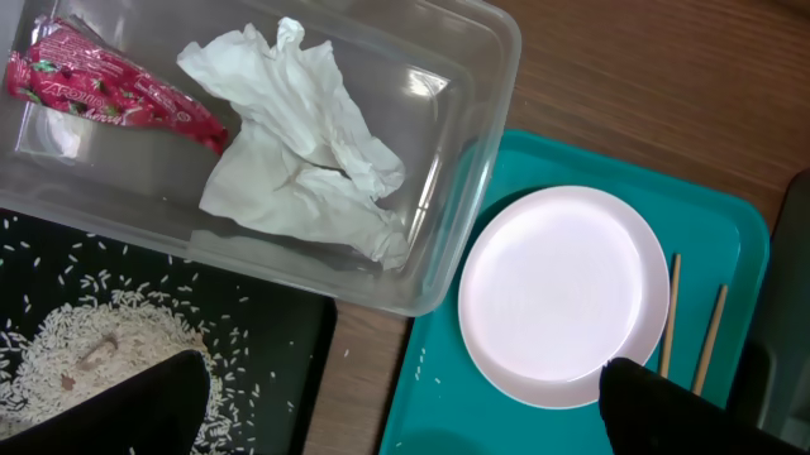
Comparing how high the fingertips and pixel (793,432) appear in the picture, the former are higher.
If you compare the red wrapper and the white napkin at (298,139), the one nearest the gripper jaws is the white napkin.
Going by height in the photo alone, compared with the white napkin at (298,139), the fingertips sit lower.
